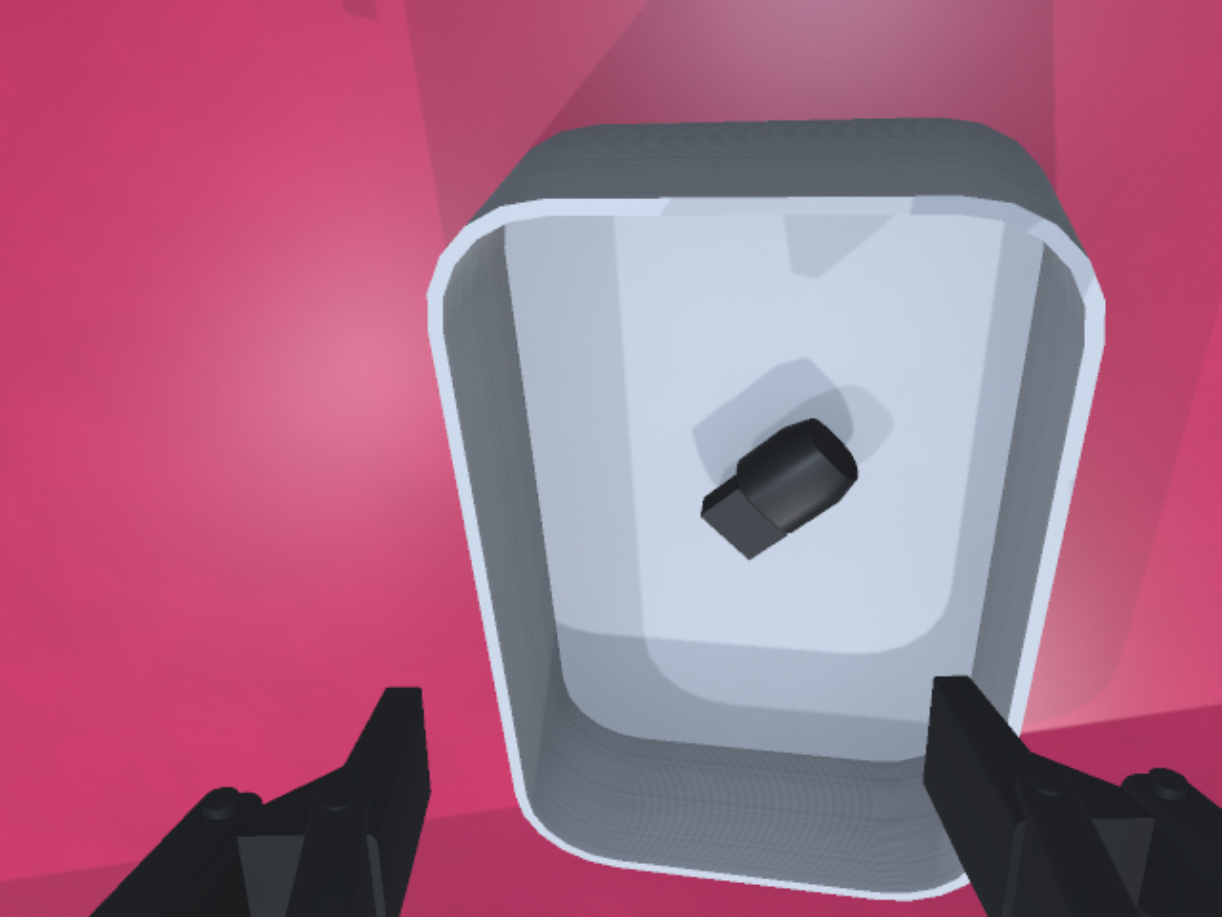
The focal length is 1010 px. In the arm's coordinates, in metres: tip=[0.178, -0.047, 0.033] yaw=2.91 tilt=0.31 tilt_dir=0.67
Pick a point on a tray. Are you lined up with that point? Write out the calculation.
Tray: pixel (659, 405)
Going straight down, the gripper lands at: (725, 460)
Gap right in the image ≈ -0.015 m
Gap up in the image ≈ 0.013 m
Image right, in the arm's axes = (cos(yaw), sin(yaw)) = (cos(2.91), sin(2.91)) = (-0.973, 0.230)
Image up, in the arm's axes = (-sin(yaw), cos(yaw)) = (-0.230, -0.973)
Move = gap right · image right + gap up · image up = -0.015 · (-0.973, 0.230) + 0.013 · (-0.230, -0.973) = (0.012, -0.016) m
Goal = tip + move = (0.178, -0.047) + (0.012, -0.016) = (0.190, -0.063) m
Length of the move = √(0.012² + (-0.016)²) = 0.02000 m
Lined up (within 0.02 m)? 0.02000 ≥ 0.02, so no
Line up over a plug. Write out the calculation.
Plug: pixel (781, 488)
Going straight down, the gripper lands at: (725, 460)
Gap right in the image ≈ 0.012 m
Gap up in the image ≈ 0.005 m, after correcting for the viewing angle (in raw pixels, the point is below the landing spot)
Image right, in the arm's axes = (cos(yaw), sin(yaw)) = (cos(2.91), sin(2.91)) = (-0.973, 0.230)
Image up, in the arm's axes = (-sin(yaw), cos(yaw)) = (-0.230, -0.973)
Move = gap right · image right + gap up · image up = 0.012 · (-0.973, 0.230) + 0.005 · (-0.230, -0.973) = (-0.013, -0.002) m
Goal = tip + move = (0.178, -0.047) + (-0.013, -0.002) = (0.165, -0.049) m
Length of the move = √((-0.013)² + (-0.002)²) = 0.013 m
Lined up before moving (within 0.02 m)? 0.013 < 0.02, so yes
